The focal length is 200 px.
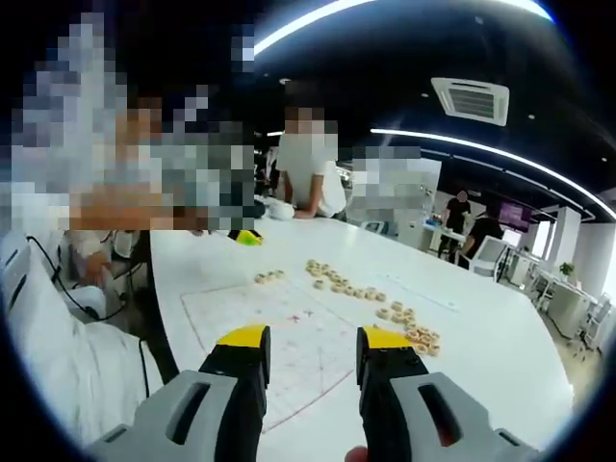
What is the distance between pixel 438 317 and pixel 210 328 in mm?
491

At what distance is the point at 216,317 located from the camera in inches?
11.19

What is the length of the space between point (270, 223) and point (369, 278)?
558 mm

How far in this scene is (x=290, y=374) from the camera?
214 millimetres

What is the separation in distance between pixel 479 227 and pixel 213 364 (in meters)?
2.496

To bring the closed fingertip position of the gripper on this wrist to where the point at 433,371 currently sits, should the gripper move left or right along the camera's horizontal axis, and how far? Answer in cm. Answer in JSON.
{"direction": "right", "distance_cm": 18.8}

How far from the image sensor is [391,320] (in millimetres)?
374

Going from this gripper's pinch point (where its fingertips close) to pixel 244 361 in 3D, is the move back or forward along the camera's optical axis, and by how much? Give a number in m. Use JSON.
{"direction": "back", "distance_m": 0.060}

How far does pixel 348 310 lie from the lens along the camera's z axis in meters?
0.390

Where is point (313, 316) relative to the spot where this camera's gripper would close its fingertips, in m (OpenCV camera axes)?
(-0.010, 0.100, 0.224)

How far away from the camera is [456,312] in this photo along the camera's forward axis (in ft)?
1.388

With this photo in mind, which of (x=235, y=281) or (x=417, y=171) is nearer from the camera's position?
(x=235, y=281)

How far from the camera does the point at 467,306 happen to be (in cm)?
45.6

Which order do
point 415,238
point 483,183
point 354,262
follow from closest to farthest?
point 354,262 → point 415,238 → point 483,183

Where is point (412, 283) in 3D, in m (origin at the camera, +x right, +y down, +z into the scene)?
(0.319, 0.166, 0.579)

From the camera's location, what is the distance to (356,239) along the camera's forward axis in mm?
1006

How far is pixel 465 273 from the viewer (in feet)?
2.543

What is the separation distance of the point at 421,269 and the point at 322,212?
82.0cm

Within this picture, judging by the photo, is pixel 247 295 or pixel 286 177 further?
pixel 286 177

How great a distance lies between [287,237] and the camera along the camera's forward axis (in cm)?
79.7

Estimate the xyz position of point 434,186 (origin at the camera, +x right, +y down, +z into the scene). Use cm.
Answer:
(252.4, -94.4, 358.5)

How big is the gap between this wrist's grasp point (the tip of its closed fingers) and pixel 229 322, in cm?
23.0

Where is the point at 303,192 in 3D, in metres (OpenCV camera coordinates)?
(-0.061, -0.263, 1.357)

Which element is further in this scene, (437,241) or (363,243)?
(437,241)

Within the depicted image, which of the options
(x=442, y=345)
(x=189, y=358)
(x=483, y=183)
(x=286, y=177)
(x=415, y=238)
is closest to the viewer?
(x=189, y=358)

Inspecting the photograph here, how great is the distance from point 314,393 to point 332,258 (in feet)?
1.631

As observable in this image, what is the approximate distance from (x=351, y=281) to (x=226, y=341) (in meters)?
0.477
